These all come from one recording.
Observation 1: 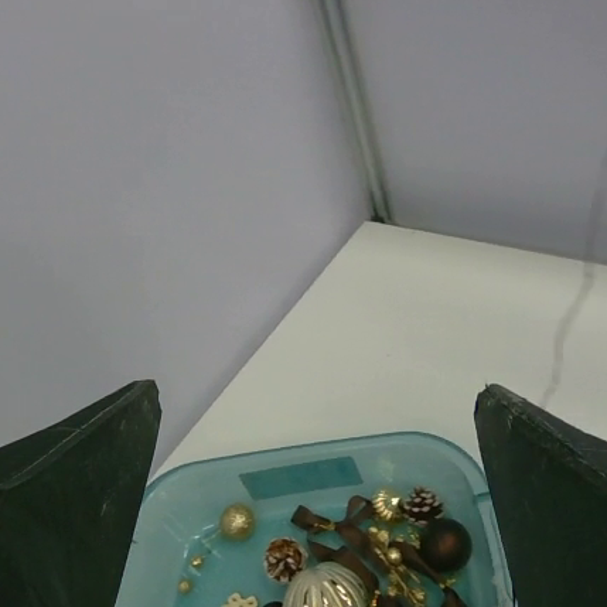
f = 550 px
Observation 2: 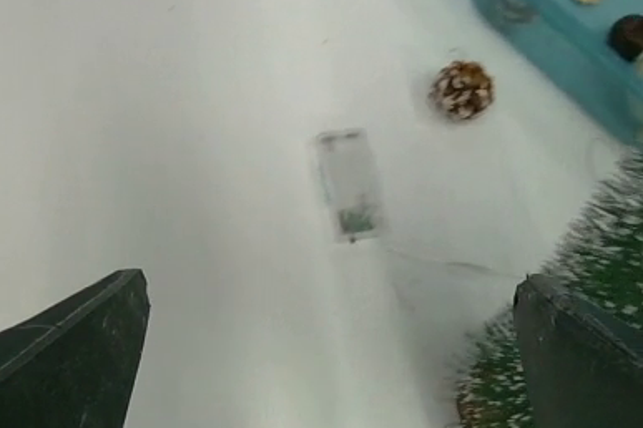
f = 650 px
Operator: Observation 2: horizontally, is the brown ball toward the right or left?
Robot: Right.
